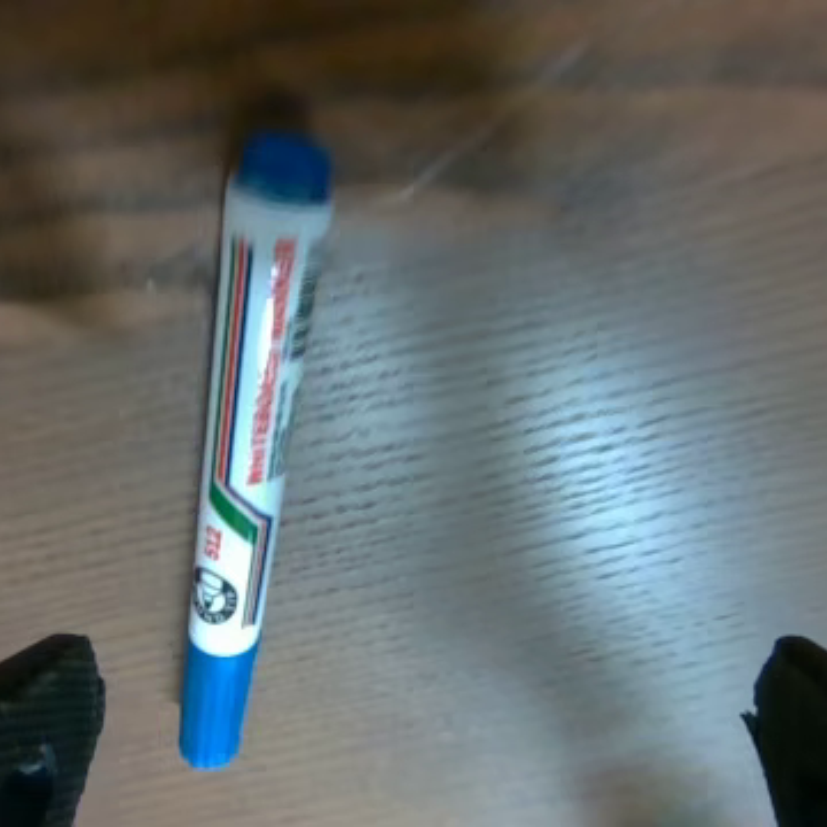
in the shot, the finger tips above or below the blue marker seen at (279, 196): below
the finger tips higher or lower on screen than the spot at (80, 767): higher
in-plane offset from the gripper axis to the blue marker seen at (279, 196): 2.0 centimeters to the left; 5.3 centimeters up
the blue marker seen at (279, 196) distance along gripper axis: 4.1 centimeters
